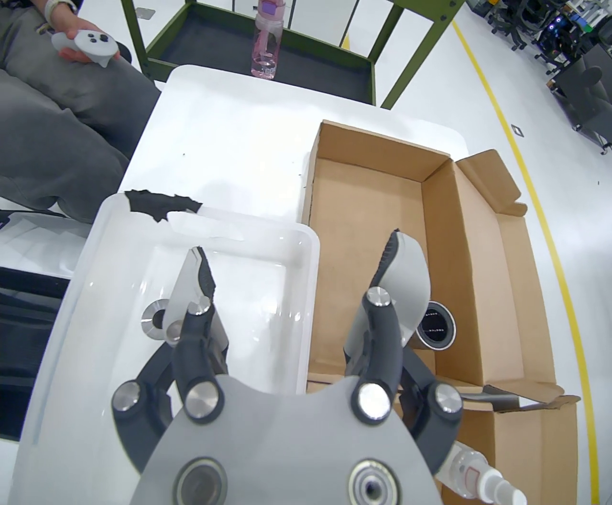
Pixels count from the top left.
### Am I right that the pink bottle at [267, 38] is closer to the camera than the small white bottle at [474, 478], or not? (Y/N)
N.

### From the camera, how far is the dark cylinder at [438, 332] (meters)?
~0.246 meters.

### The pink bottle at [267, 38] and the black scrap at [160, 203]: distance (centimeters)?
~65.2 centimeters.

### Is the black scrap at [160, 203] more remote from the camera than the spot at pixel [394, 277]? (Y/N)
Y.

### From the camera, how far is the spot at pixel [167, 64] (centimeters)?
~55.6 centimeters.

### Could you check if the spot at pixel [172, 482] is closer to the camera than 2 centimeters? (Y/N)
N.

